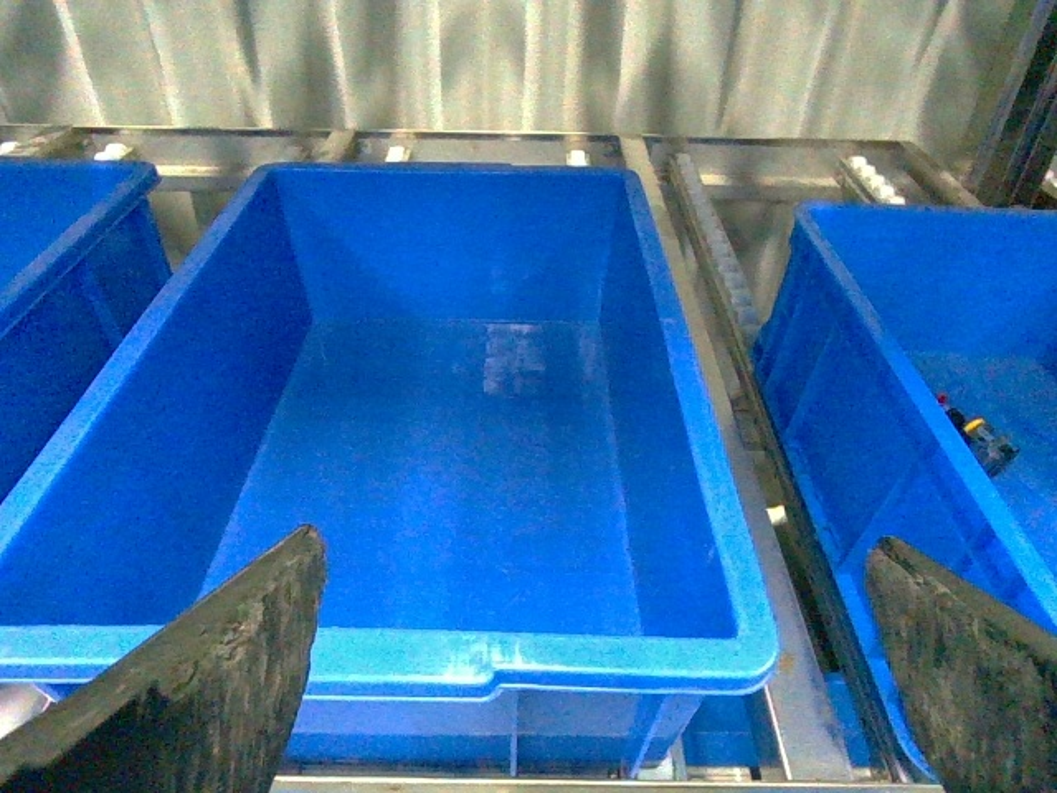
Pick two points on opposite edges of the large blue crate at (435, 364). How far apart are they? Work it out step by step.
Physical size ≈ 35.4 cm
Edges: (35, 464), (729, 470)
Size in the image = √((729 − 35)² + (470 − 464)²) = 694 px
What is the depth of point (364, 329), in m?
0.73
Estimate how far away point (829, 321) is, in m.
0.52
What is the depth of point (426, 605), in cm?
46.5
